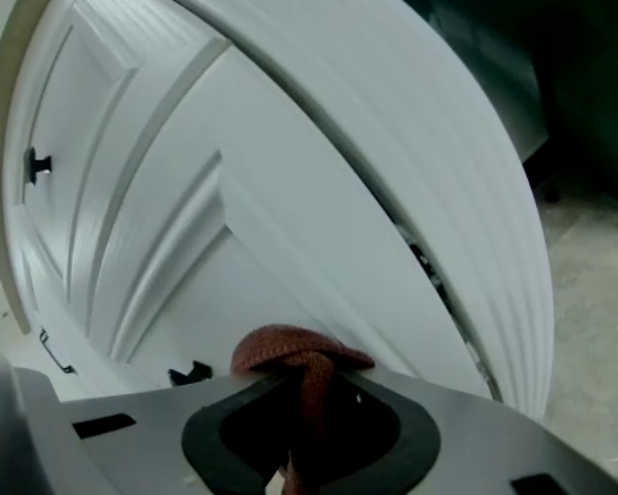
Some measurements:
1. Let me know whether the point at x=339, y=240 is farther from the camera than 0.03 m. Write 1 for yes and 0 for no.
1
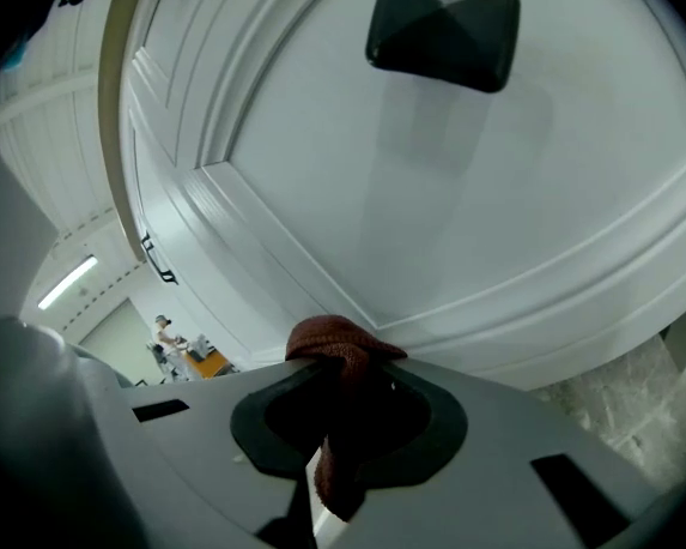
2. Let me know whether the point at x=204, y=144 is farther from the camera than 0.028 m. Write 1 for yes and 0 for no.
1
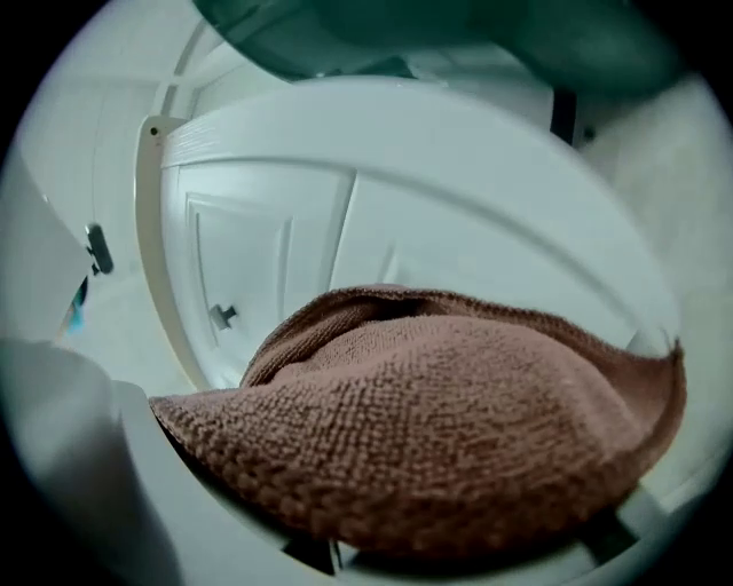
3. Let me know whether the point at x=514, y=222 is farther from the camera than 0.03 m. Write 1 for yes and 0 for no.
1
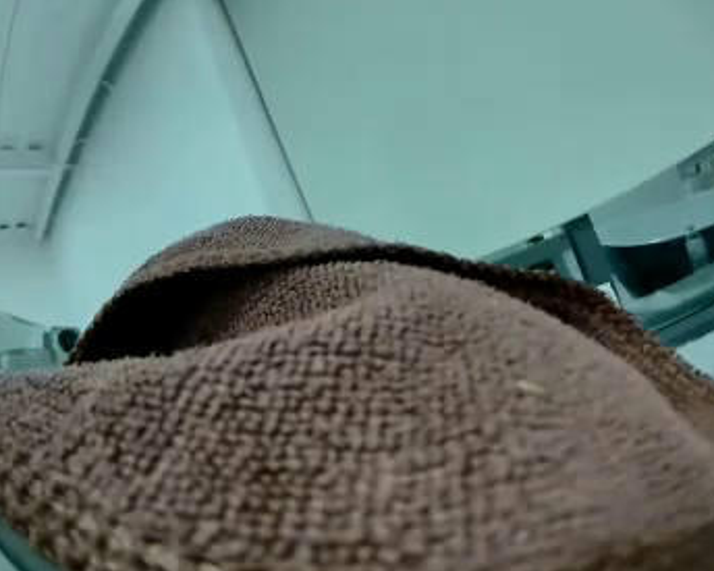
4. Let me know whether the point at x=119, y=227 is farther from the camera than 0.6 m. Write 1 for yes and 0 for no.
1
